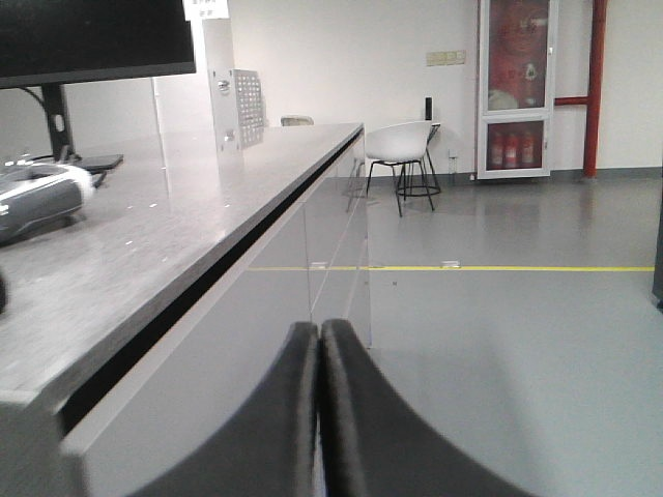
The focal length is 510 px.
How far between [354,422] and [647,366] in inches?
87.25

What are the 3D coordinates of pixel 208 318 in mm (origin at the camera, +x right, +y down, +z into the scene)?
(-97, 79, 451)

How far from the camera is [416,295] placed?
2658 mm

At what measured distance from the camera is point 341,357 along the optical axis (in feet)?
0.317

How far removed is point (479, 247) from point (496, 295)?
2.681ft

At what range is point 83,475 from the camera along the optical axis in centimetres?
26.3

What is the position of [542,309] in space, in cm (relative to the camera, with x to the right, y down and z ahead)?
(104.7, 37.7, 241.1)

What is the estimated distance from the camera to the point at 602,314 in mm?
2318

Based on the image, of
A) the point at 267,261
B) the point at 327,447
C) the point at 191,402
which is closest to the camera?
the point at 327,447

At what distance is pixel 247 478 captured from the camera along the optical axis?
61 millimetres

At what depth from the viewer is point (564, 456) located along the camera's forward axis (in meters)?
1.469

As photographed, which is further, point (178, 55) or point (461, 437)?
point (461, 437)

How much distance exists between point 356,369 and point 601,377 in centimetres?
206.9

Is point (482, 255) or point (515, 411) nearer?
point (515, 411)

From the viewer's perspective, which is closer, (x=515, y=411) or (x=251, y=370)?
(x=251, y=370)

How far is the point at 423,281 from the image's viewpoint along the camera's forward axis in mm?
2853

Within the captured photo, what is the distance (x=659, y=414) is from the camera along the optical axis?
161.1 cm

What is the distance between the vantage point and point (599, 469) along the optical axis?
4.625ft

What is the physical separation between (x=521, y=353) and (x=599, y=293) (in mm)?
796

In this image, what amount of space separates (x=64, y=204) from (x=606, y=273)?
9.552 ft

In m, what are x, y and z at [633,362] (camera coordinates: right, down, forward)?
(1.166, 0.498, 1.911)

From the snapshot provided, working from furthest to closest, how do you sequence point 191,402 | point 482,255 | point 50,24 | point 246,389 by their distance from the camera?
point 482,255, point 50,24, point 246,389, point 191,402

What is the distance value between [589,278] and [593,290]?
0.577ft
